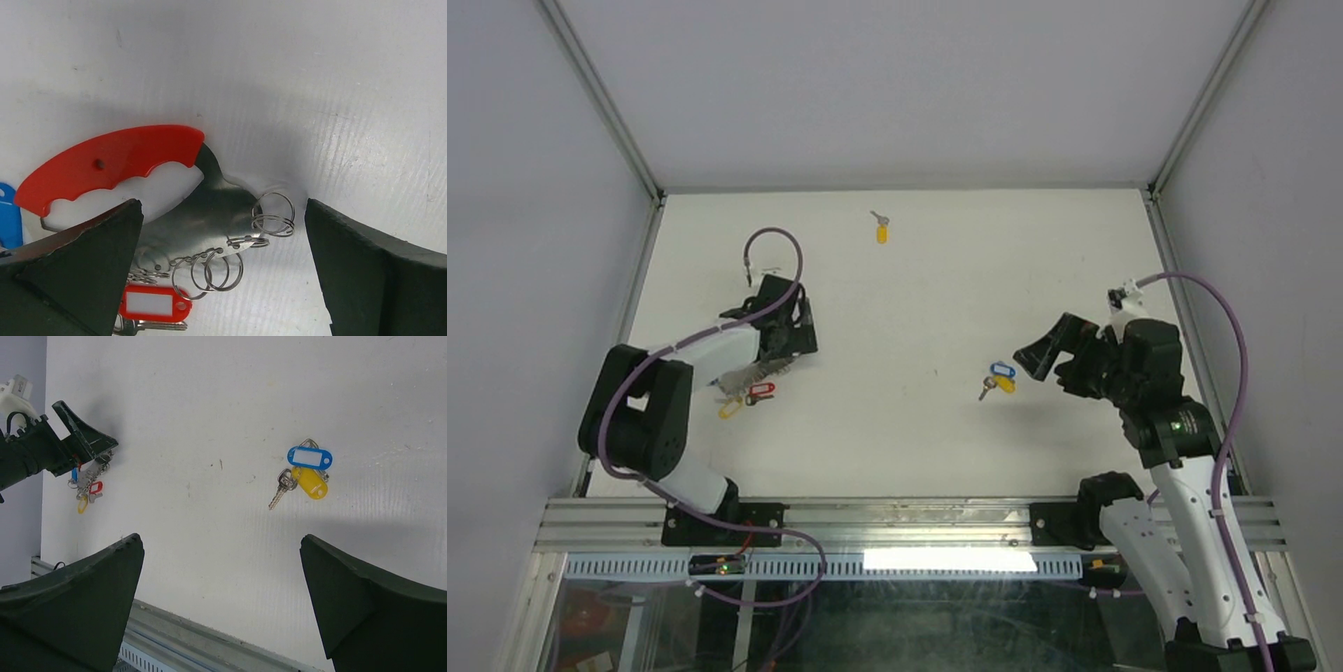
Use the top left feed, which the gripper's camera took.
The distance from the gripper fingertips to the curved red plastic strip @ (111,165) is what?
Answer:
The curved red plastic strip @ (111,165) is 6.6 cm away.
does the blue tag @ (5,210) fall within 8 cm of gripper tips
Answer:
no
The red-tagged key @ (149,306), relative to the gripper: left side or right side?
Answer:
Going by the photo, left.
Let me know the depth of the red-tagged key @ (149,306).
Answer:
Close to 17.7 cm.
